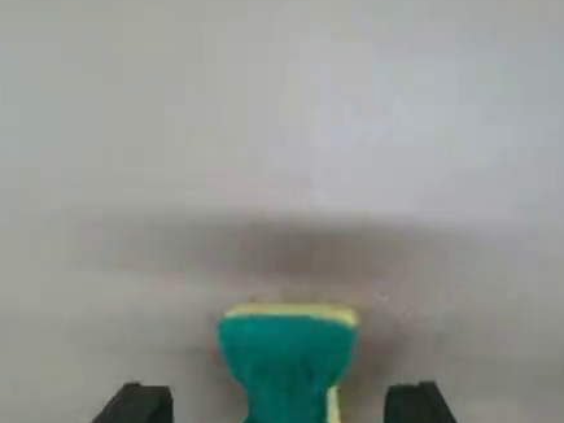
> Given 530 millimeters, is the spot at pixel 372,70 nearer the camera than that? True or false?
True
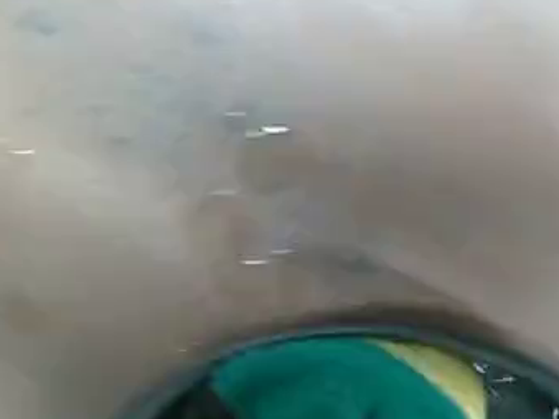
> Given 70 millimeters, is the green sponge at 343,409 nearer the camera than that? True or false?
False
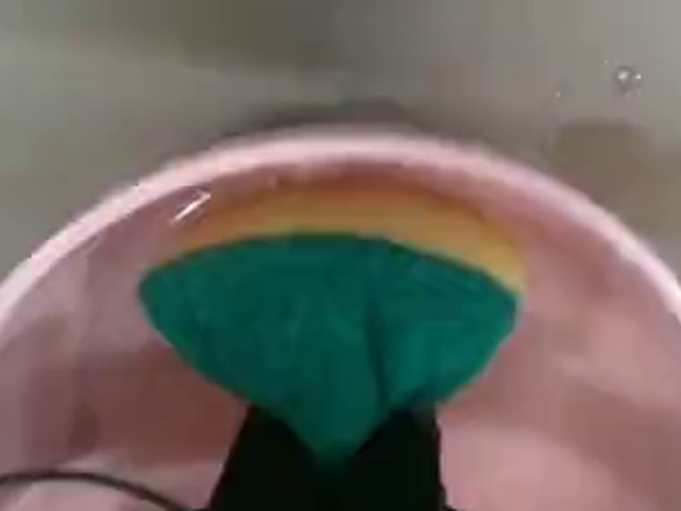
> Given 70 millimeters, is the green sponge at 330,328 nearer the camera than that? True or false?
False
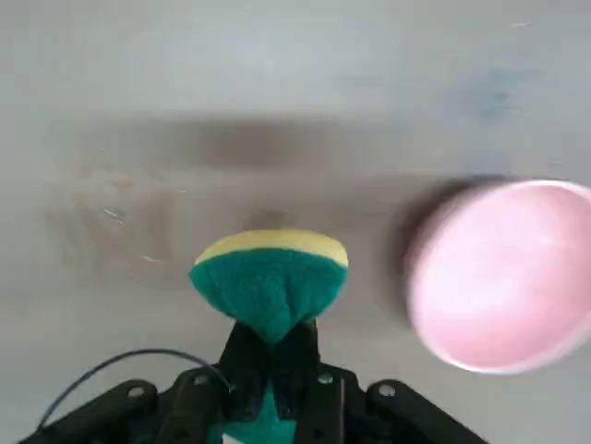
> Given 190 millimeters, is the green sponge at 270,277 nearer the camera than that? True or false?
True
